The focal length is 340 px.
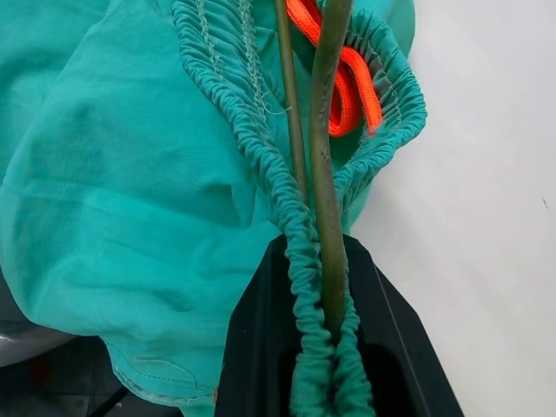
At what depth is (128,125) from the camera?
0.371 feet

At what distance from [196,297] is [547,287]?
20.0 cm

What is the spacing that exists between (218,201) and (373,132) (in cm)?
5.4

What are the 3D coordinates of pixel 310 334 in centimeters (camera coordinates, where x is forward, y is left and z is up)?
(5.9, -0.6, -2.2)

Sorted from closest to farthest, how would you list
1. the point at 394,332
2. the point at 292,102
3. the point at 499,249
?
the point at 394,332 → the point at 292,102 → the point at 499,249

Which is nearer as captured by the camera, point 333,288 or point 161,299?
point 333,288

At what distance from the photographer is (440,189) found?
19.2 cm

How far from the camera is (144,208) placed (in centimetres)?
11.5

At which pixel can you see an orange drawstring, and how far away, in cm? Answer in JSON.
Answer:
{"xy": [348, 82], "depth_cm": 10.2}

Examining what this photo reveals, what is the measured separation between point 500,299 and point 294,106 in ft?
0.564

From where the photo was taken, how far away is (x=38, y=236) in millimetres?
113

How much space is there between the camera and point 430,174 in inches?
7.59

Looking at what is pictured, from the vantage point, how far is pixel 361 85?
99 mm

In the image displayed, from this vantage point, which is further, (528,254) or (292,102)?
(528,254)

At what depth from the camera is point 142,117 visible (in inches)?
4.48

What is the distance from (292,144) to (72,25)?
0.369 ft

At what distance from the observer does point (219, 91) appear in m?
0.086

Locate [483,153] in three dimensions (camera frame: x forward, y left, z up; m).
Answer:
(0.200, -0.124, 0.032)
